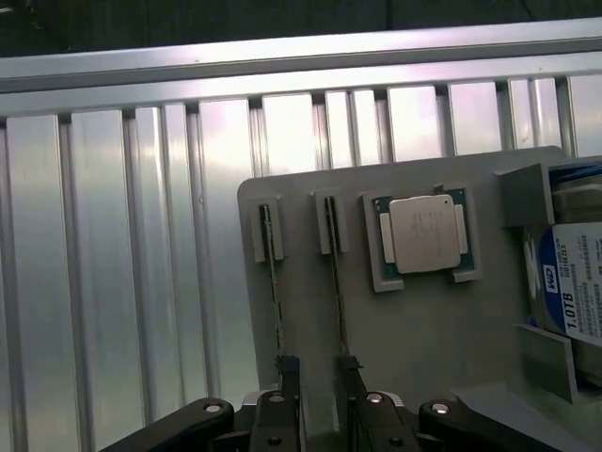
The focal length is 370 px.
Locate the grey holder plate with one point.
=> 423,348
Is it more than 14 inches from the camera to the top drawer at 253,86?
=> No top drawer in this image
